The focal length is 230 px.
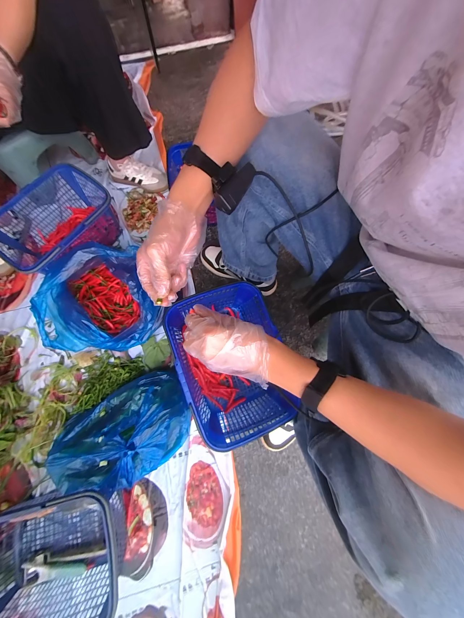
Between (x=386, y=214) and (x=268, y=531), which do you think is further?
(x=268, y=531)

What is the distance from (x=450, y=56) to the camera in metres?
0.152

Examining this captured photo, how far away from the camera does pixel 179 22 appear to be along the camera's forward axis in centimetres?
104.9

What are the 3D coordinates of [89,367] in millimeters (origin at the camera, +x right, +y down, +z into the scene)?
(-424, 175, 677)

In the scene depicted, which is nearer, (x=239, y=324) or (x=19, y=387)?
(x=239, y=324)

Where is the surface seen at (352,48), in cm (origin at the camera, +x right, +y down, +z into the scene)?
(10.2, -22.2, 19.3)

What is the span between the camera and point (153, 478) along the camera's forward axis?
0.611m

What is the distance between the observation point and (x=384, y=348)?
352 mm

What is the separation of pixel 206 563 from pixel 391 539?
567mm

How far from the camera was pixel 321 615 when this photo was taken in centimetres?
55.5

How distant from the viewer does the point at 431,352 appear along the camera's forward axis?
335 mm

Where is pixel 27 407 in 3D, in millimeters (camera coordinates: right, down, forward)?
(-572, 277, 637)

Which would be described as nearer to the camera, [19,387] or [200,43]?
[19,387]

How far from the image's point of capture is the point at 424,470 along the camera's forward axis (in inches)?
8.71

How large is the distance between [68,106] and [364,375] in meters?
0.875

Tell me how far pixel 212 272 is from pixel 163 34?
1237 mm

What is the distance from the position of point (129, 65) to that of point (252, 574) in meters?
1.956

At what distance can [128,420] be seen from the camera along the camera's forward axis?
55.9cm

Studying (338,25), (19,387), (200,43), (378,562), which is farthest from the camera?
(200,43)

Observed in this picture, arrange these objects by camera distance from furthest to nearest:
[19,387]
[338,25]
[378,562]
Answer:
1. [19,387]
2. [378,562]
3. [338,25]

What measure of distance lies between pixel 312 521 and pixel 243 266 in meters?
0.714

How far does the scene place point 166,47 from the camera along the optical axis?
109.8 cm

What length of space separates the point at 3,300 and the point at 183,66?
4.267 ft
